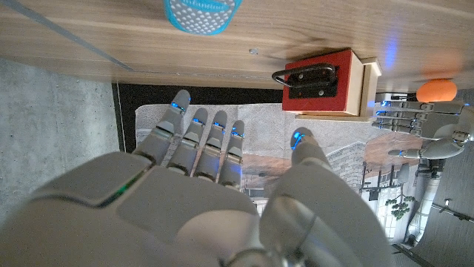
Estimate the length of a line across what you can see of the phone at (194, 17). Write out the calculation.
Actual size: about 4.8 cm
Edge pixels: (167, 17), (232, 17)
Apparent size = 232 - 167 = 65 px
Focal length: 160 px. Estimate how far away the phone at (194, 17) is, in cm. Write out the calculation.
Distance from the camera = focal length * actual size / apparent size = 160 * 4.8 / 65 = 11.8 cm
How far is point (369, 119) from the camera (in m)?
0.32
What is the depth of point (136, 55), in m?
0.31
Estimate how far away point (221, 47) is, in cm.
26.2
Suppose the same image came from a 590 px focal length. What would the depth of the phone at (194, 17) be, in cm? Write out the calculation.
Distance from the camera = focal length * actual size / apparent size = 590 * 4.8 / 65 = 43.6 cm
